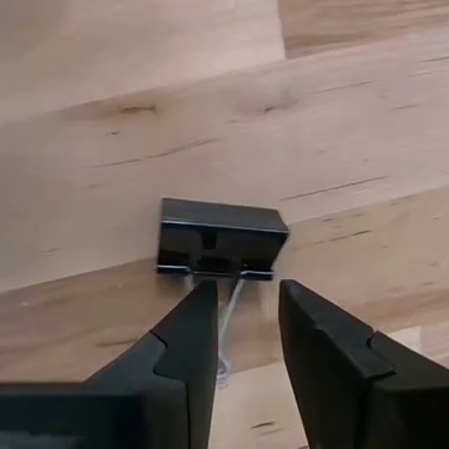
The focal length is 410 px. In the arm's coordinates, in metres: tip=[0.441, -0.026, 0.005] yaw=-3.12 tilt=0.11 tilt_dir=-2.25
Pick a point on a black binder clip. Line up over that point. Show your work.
Black binder clip: pixel (221, 237)
Spot straight below the gripper: (252, 286)
Error right in the image ≈ -0.009 m
Error up in the image ≈ 0.016 m
Image right, in the arm's axes = (cos(yaw), sin(yaw)) = (cos(-3.12), sin(-3.12)) = (-1.000, -0.022)
Image up, in the arm's axes = (-sin(yaw), cos(yaw)) = (0.022, -1.000)
Move = error right × image right + error up × image up = -0.009 × (-1.000, -0.022) + 0.016 × (0.022, -1.000) = (0.009, -0.016) m
New position = tip + move = (0.441, -0.026) + (0.009, -0.016) = (0.450, -0.042) m
Length of the move = √(0.009² + (-0.016)²) = 0.018 m
Lined up to begin with (within 0.02 m)? 0.018 < 0.02, so yes
